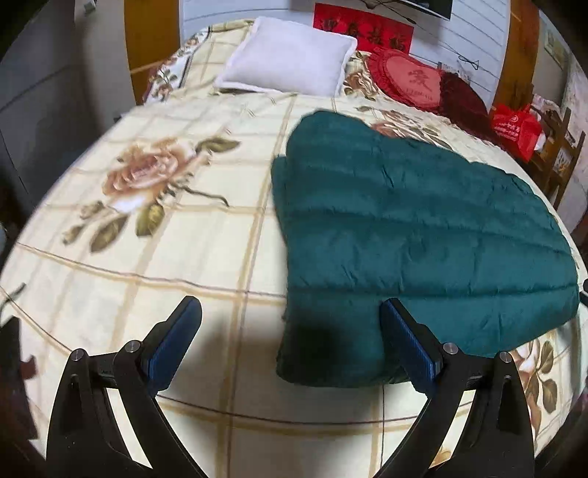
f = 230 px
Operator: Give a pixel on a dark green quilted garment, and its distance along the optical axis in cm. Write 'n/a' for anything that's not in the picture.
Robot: (x=411, y=235), 14 centimeters
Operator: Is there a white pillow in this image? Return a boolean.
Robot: True
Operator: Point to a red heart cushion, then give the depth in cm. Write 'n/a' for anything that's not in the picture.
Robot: (x=408, y=79), 73 centimeters
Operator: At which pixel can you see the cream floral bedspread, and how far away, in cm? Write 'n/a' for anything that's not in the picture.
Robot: (x=154, y=250), 20 centimeters
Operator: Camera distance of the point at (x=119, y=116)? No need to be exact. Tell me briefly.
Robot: About 96 centimeters from the camera.
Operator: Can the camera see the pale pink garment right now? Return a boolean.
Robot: False
